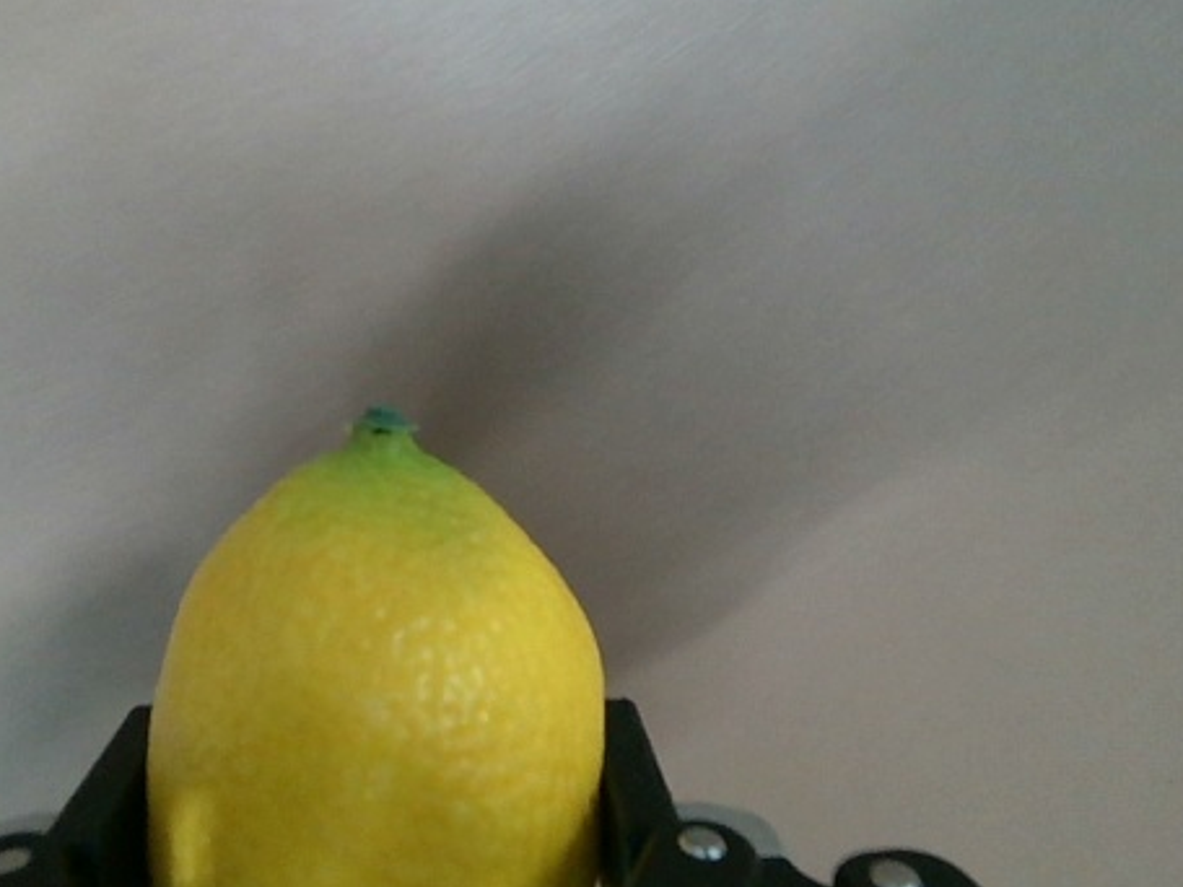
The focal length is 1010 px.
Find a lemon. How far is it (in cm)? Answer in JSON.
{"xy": [377, 724], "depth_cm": 10.8}
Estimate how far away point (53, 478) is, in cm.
17.5
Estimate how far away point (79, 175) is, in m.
0.162
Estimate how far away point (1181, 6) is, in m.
0.158
